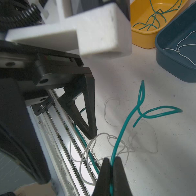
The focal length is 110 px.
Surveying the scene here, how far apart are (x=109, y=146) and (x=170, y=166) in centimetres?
13.6

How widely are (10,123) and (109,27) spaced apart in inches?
3.05

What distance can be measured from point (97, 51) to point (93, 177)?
0.281 m

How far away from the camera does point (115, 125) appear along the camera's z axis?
29.8 centimetres

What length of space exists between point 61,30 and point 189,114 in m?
0.300

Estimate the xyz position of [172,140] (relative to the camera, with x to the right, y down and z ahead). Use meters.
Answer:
(0.166, 0.089, 0.227)

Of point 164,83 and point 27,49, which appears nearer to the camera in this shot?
point 27,49

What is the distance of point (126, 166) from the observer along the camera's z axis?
0.239 m

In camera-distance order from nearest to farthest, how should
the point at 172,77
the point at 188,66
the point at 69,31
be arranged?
the point at 69,31, the point at 188,66, the point at 172,77

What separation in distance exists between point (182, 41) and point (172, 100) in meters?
0.206

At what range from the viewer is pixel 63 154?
1.013 ft

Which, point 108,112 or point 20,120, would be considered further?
point 108,112

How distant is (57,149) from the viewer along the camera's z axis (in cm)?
31.6

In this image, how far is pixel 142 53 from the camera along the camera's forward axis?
15.03 inches

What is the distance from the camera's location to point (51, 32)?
68mm

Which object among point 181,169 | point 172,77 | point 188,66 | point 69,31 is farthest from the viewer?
point 172,77

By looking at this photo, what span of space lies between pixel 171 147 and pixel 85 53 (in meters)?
0.260

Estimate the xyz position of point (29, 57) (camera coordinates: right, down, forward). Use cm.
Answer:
(-5.0, -2.8, 8.5)

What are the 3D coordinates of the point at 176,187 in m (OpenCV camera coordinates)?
(0.148, 0.159, 0.188)

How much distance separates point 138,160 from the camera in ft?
0.770

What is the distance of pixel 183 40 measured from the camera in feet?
1.091

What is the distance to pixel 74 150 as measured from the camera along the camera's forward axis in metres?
0.303

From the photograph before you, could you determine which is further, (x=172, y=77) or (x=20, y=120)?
(x=172, y=77)
